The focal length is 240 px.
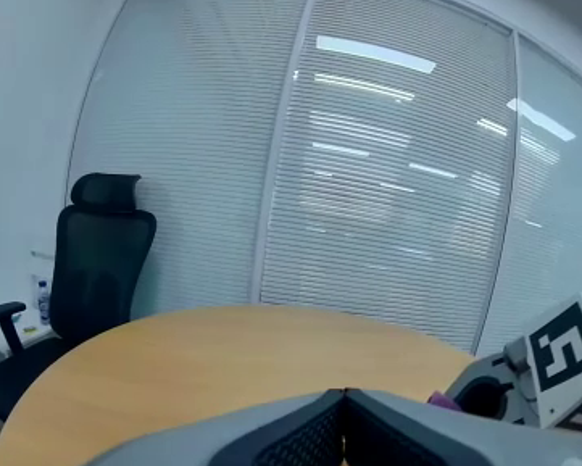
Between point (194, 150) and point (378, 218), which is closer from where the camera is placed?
point (378, 218)

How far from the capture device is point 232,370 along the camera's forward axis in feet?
1.466

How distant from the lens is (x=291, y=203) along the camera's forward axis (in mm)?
1033

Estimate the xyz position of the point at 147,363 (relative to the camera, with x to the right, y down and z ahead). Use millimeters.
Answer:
(-298, 244, 428)

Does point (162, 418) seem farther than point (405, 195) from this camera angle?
No

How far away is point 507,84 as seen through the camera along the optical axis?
90.6 cm

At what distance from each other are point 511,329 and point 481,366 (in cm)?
126.3

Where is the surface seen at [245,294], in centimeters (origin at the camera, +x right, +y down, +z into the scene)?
(-20.6, 26.8, 107.7)

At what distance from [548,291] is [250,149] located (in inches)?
68.66

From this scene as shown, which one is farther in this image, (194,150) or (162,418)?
(194,150)

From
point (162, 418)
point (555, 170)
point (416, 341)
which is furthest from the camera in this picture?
point (555, 170)

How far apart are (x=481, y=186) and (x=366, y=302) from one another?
0.786 metres

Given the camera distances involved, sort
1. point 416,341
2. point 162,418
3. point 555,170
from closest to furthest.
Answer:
point 162,418 < point 416,341 < point 555,170

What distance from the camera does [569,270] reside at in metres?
0.843

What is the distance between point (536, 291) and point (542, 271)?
0.117m

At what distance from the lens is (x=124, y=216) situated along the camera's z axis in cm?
99.3

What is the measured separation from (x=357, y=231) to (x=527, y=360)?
0.900 metres

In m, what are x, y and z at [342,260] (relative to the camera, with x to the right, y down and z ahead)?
(0.215, 0.114, 1.008)

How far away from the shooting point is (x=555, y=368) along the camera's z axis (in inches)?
3.40

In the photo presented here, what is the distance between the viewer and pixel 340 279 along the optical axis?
1009 millimetres

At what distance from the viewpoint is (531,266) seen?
2.891 feet

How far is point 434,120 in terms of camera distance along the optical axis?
96.0 cm

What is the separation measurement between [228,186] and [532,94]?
1.700 metres
